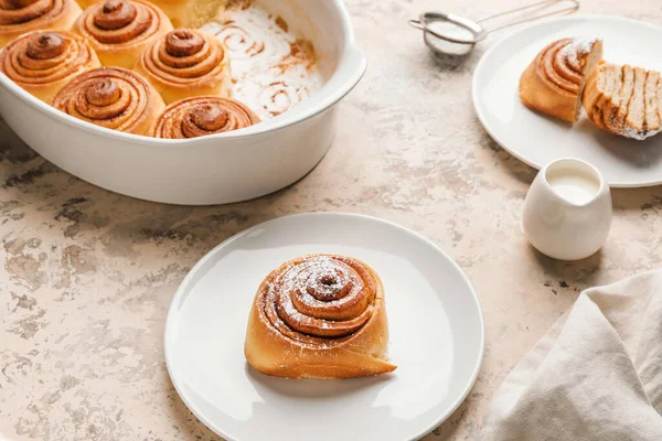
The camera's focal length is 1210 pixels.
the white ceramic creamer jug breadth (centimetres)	5.9
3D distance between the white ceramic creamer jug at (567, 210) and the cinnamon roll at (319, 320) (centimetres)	18.7
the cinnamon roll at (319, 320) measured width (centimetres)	8.6
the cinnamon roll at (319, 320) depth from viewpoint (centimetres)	74.6
